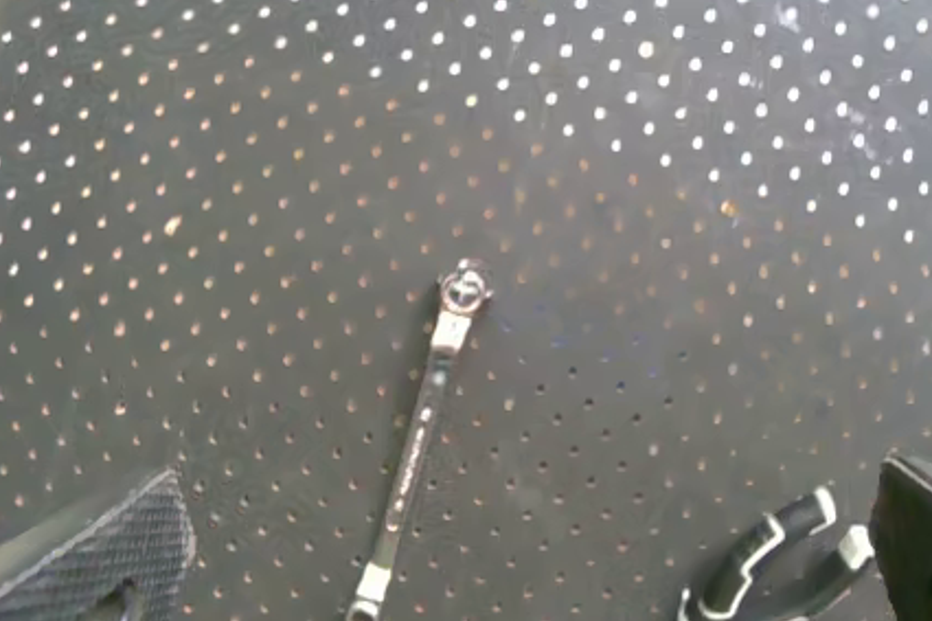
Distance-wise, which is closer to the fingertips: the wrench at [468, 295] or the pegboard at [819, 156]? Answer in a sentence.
It's the wrench that's closer.
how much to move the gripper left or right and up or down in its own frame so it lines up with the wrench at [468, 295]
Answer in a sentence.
The in-plane displacement from the gripper axis to the wrench at [468, 295] amounts to 3.8 cm to the left and 10.7 cm down.
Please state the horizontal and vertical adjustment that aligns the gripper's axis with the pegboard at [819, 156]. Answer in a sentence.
It's 13.5 cm to the right and 4.5 cm down in the gripper's frame.
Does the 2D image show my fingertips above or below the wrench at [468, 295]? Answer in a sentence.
In the 2D image, the fingertips are below the wrench at [468, 295].
